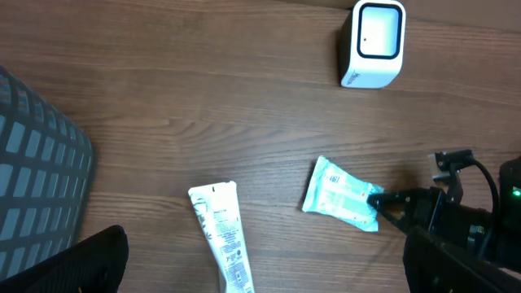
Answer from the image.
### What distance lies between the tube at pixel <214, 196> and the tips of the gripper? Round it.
30cm

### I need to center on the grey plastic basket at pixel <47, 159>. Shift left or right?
left

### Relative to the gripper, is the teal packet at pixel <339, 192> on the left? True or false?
false

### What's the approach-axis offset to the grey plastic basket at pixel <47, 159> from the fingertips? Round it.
16cm

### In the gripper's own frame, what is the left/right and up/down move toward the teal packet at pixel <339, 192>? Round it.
right by 12cm, then down by 17cm

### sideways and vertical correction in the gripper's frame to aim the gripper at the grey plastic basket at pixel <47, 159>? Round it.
left by 22cm, then down by 6cm

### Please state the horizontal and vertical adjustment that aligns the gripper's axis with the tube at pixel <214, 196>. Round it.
left by 7cm, then down by 16cm

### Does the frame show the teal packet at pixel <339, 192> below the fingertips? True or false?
false

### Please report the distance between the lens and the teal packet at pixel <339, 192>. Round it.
42cm

